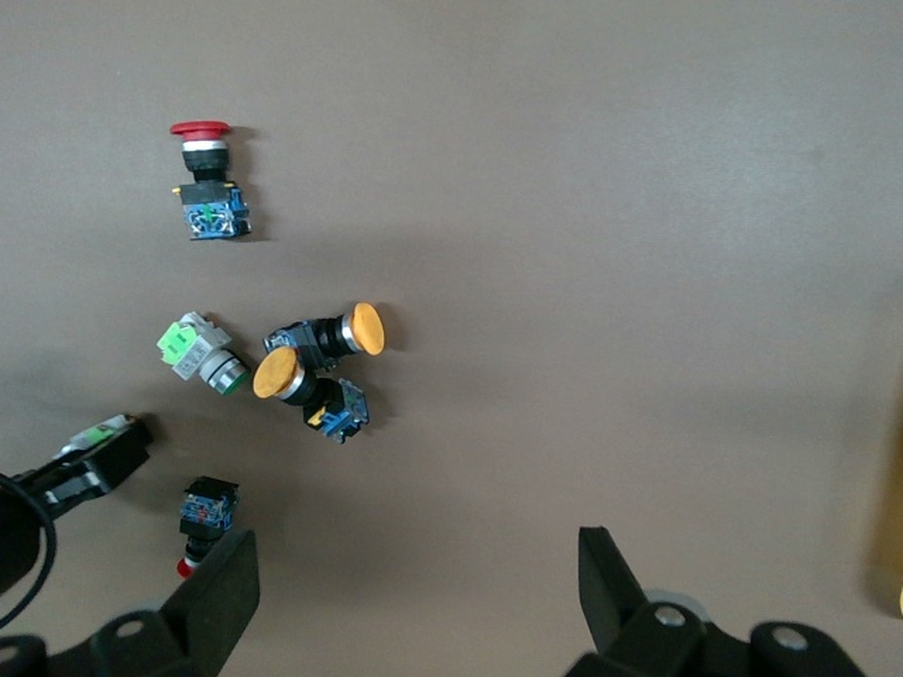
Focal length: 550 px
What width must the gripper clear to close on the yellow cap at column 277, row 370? 1.5 inches.
